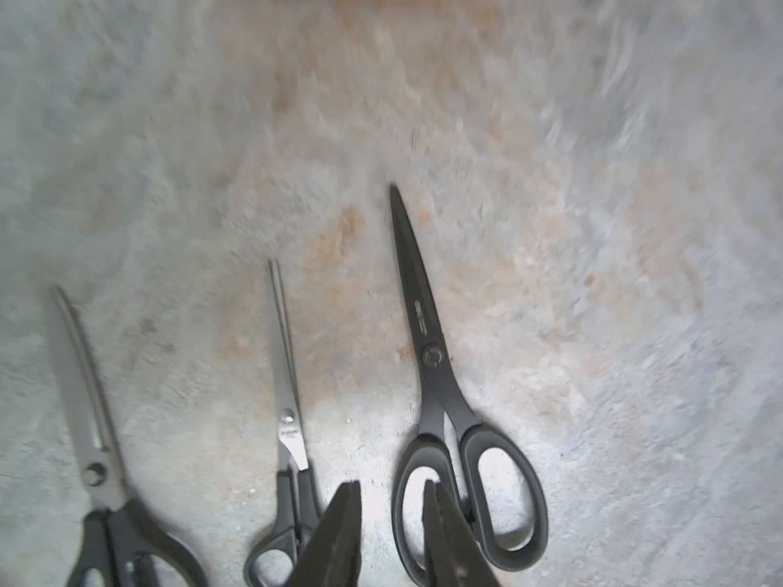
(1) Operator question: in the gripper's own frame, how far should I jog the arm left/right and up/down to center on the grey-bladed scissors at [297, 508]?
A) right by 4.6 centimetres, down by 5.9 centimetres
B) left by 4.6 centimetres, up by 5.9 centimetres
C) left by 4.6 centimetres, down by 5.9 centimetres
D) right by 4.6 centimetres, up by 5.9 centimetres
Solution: C
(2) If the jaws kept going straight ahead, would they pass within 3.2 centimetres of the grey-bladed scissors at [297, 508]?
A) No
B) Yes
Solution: A
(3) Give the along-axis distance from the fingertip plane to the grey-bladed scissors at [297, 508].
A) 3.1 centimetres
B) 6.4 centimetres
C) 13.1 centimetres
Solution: A
